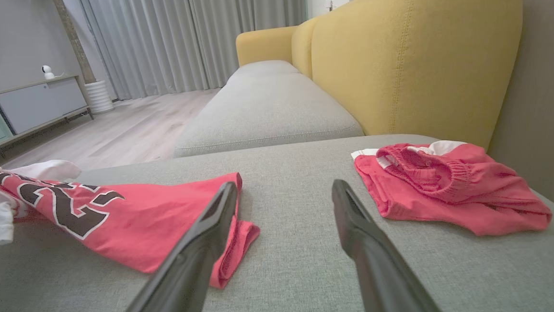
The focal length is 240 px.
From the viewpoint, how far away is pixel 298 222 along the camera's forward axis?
254 millimetres

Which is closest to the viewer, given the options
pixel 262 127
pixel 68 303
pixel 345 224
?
pixel 345 224

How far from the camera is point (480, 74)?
0.513m

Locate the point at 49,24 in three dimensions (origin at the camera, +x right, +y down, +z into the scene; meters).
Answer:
(-2.497, -1.449, 2.569)

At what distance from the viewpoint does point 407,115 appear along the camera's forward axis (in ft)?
1.840

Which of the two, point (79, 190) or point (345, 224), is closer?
point (345, 224)

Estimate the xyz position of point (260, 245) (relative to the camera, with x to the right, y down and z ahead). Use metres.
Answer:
(-0.016, 0.089, 0.231)

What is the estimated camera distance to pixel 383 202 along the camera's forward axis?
261 mm

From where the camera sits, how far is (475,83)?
522mm

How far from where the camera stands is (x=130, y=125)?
226.1 centimetres

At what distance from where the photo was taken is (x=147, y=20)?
10.746 feet

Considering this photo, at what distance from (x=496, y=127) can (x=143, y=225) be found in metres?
0.794

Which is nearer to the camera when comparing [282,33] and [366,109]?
[366,109]

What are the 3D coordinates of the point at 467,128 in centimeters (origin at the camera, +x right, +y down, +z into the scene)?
(46.9, -6.7, 56.8)

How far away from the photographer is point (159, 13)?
127.34 inches

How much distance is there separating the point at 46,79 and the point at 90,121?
0.574 metres

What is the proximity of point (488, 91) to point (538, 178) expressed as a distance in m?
0.230

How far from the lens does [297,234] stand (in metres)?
0.238

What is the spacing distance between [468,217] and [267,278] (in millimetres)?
202

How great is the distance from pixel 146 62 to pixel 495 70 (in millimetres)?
3982

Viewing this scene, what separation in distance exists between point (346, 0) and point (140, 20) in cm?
294.0

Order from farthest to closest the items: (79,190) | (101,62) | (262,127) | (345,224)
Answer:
(101,62) → (262,127) → (79,190) → (345,224)

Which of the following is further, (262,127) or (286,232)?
(262,127)
